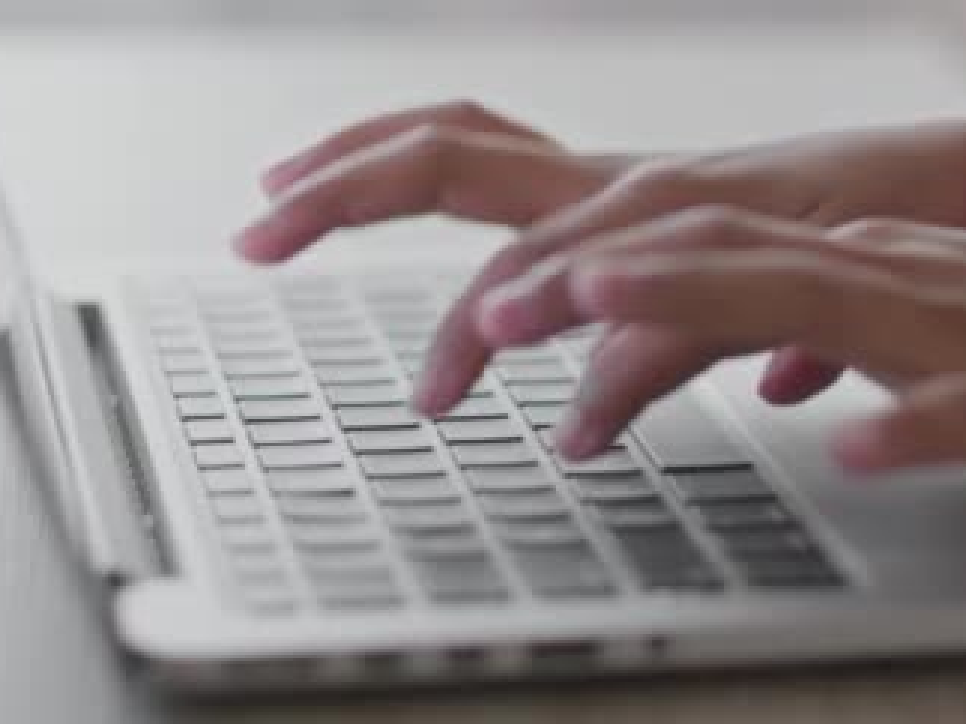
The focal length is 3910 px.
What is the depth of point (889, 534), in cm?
65.4
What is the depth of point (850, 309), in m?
0.66
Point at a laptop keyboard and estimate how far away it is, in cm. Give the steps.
Pixel: (450, 477)
Edge pixels: (162, 381), (838, 572)
Size in pixels = √((838 - 162)² + (572 - 381)²) = 702 px
Actual size ≈ 12.3 cm
Distance from the camera = focal length · actual size / size in pixels = 3910 · 12.3 / 702 = 68.5 cm
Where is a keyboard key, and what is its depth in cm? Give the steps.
Pixel: (719, 486)
Edge pixels: (668, 480), (773, 492)
Size in pixels = √((773 - 668)² + (492 - 480)²) = 106 px
Actual size ≈ 1.8 cm
Distance from the camera = focal length · actual size / size in pixels = 3910 · 1.8 / 106 = 66.4 cm
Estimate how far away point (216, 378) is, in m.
0.75
